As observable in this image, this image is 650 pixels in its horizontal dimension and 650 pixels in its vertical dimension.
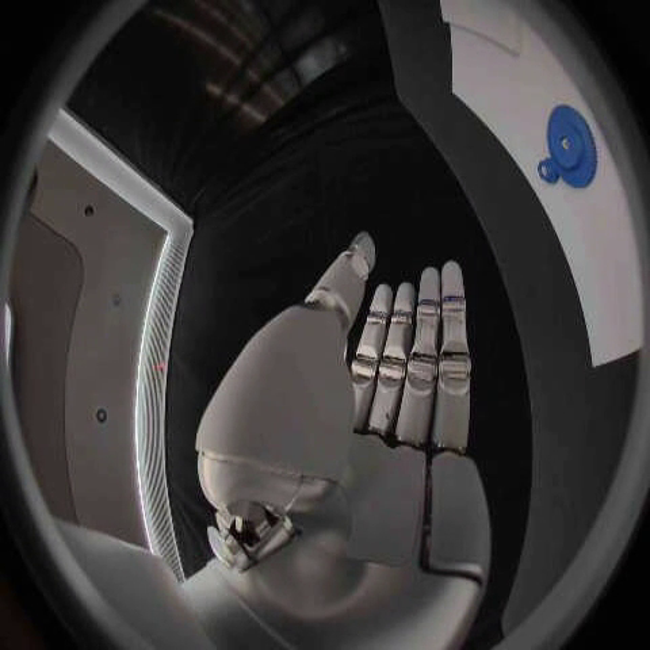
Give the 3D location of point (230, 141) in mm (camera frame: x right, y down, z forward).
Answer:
(-702, -1064, 974)

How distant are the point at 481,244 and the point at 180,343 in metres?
1.81

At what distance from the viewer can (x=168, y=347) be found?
121.6 cm

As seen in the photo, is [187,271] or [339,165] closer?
[339,165]

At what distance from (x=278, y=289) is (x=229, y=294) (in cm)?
37.5

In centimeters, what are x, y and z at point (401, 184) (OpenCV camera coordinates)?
(30.5, -47.1, 65.3)

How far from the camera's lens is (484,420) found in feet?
1.23

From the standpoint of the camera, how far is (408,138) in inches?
26.56

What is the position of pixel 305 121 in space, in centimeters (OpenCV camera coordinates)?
(-14.6, -103.9, 89.8)

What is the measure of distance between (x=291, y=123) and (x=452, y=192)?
102.2cm

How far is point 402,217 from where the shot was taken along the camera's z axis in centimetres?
62.8

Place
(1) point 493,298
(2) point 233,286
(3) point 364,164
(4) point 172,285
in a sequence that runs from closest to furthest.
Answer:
(1) point 493,298
(3) point 364,164
(2) point 233,286
(4) point 172,285

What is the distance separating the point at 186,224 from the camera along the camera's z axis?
4.772ft

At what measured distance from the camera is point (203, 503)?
0.80 meters

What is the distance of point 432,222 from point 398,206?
144mm

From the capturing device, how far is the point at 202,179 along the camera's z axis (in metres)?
1.20

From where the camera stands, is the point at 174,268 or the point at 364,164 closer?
the point at 364,164

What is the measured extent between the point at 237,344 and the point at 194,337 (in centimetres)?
50.7

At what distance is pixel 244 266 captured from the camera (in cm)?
95.7

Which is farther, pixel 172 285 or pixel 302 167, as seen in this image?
pixel 172 285

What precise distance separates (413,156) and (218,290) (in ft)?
3.98

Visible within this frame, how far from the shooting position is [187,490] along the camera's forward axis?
0.88 m

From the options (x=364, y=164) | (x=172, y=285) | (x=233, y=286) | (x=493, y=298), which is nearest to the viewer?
(x=493, y=298)
